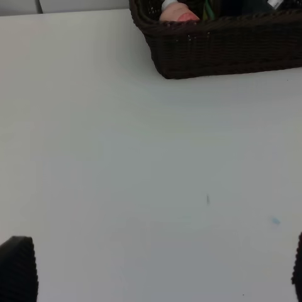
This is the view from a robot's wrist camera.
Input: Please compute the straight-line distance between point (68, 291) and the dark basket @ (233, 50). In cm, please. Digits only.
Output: 33.0
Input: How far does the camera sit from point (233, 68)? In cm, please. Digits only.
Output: 50.6
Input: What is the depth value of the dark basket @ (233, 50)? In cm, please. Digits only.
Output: 47.2
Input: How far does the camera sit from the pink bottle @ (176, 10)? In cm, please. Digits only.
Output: 49.2
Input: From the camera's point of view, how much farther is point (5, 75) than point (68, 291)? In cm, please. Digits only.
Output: 18.5
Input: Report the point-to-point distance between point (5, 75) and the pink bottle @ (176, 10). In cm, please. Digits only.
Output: 24.8
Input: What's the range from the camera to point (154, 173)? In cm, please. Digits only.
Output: 42.7
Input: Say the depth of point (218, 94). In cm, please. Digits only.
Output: 50.4
